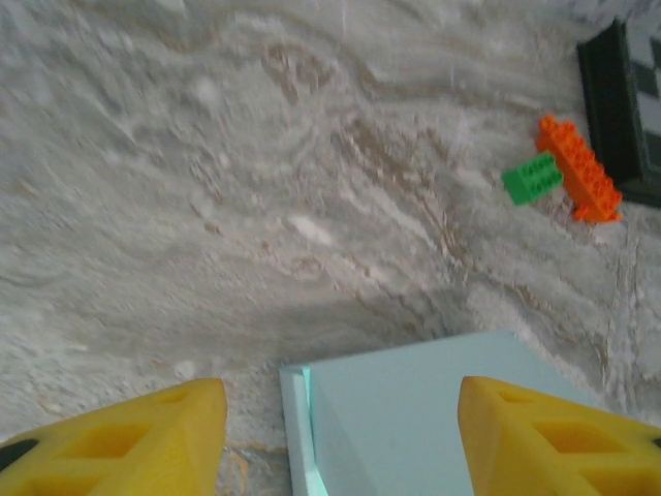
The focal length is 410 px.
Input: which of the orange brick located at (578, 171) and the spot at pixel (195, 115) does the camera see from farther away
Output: The orange brick located at (578, 171)
